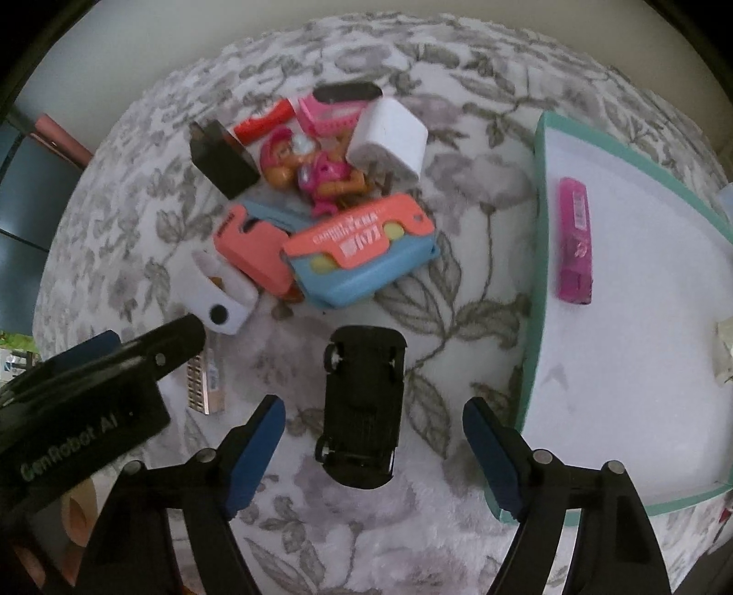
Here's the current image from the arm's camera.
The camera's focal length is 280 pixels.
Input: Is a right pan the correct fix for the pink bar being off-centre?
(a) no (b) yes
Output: (b)
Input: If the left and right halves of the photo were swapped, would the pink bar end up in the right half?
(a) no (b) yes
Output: (a)
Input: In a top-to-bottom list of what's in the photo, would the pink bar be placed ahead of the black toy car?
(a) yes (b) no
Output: (a)
